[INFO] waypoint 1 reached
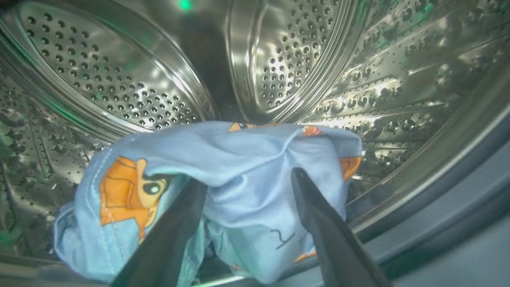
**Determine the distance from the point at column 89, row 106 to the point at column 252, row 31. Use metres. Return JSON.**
{"estimate_m": 0.28}

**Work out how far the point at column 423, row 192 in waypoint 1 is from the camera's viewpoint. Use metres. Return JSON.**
{"estimate_m": 0.10}

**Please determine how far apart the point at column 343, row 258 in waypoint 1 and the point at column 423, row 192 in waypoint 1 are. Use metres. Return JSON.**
{"estimate_m": 0.08}

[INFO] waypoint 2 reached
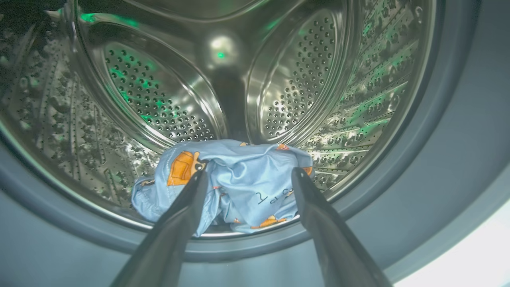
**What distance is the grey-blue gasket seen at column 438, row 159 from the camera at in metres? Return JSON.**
{"estimate_m": 0.12}

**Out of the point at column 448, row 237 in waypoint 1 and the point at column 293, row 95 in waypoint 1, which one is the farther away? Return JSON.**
{"estimate": "point at column 293, row 95 in waypoint 1"}

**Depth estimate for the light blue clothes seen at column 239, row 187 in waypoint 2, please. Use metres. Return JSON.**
{"estimate_m": 0.18}

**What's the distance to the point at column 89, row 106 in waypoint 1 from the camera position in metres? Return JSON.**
{"estimate_m": 0.31}

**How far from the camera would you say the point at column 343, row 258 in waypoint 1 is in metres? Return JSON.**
{"estimate_m": 0.06}

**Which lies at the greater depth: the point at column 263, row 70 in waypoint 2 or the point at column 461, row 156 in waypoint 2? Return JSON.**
{"estimate": "point at column 263, row 70 in waypoint 2"}

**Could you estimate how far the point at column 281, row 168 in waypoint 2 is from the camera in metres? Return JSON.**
{"estimate_m": 0.17}

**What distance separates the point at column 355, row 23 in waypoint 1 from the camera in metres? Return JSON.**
{"estimate_m": 0.30}

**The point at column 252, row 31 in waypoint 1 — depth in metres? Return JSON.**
{"estimate_m": 0.29}

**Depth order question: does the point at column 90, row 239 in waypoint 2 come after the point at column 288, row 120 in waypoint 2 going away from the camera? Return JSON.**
{"estimate": false}

